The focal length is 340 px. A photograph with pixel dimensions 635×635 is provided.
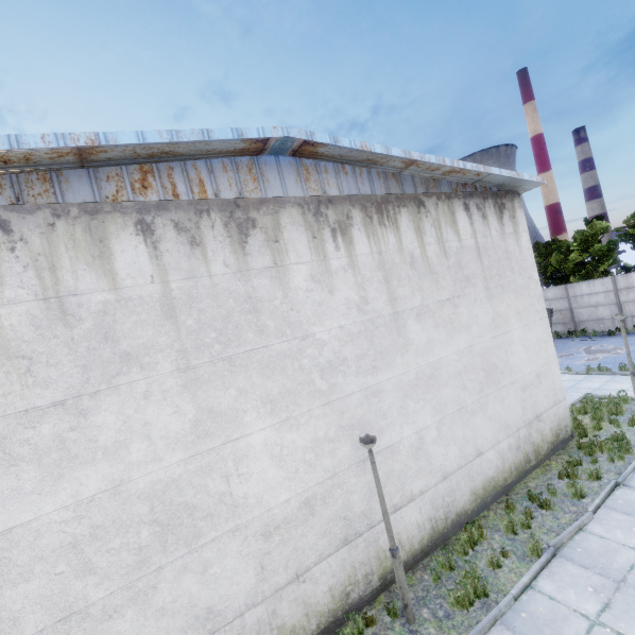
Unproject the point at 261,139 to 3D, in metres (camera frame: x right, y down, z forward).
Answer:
(-0.96, -3.05, 5.90)

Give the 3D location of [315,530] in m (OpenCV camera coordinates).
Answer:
(-0.03, 3.87, 6.09)

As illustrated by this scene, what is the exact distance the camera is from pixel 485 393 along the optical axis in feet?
29.0

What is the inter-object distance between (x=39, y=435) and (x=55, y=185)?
3432 millimetres

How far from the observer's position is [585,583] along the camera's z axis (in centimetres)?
582

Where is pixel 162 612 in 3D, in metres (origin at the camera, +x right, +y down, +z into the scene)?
(-2.23, 4.24, 4.80)

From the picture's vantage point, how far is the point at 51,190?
479cm

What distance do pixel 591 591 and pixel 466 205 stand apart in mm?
8554

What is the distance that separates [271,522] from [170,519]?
1.65m

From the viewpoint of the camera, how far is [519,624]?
5387 mm

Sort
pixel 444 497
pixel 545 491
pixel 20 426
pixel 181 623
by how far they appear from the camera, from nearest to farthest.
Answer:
1. pixel 20 426
2. pixel 181 623
3. pixel 444 497
4. pixel 545 491

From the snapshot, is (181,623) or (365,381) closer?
(181,623)

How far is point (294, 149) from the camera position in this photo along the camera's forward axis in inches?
257

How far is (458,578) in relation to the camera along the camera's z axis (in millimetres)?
5934

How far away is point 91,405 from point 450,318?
760 cm

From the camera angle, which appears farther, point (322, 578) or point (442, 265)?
point (442, 265)

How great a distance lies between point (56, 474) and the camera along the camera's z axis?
4429mm

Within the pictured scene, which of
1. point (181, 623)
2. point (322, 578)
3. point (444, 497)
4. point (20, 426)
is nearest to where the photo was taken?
point (20, 426)

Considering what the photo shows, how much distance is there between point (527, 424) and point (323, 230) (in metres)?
7.95

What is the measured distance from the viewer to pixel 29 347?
14.6 ft

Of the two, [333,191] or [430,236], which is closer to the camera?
[333,191]

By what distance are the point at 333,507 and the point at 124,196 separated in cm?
640

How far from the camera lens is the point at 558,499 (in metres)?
8.07
